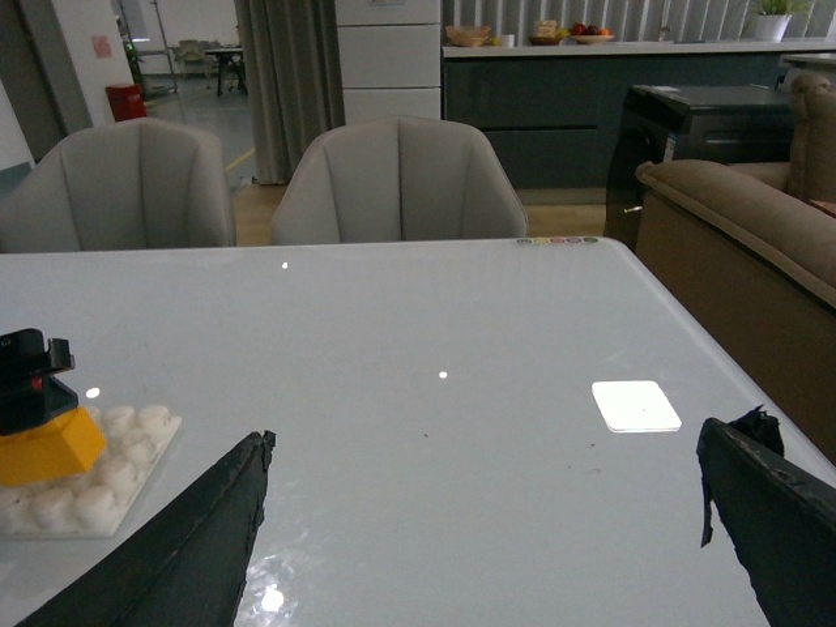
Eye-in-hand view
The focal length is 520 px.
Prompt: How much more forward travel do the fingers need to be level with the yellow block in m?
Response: 0.182 metres

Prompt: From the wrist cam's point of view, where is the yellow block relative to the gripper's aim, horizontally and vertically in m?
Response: left 0.248 metres, down 0.180 metres

